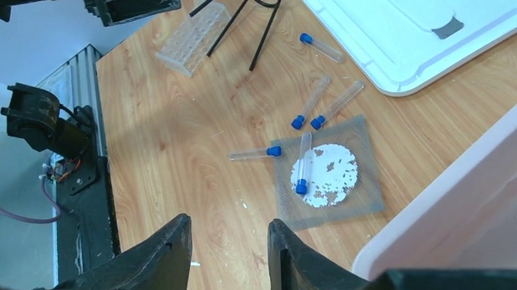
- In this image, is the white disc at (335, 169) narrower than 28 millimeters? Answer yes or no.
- No
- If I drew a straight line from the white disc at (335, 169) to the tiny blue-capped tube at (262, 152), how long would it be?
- 10.3 centimeters
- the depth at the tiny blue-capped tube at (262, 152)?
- 45.2 centimeters
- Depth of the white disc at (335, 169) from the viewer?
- 39.8 centimeters
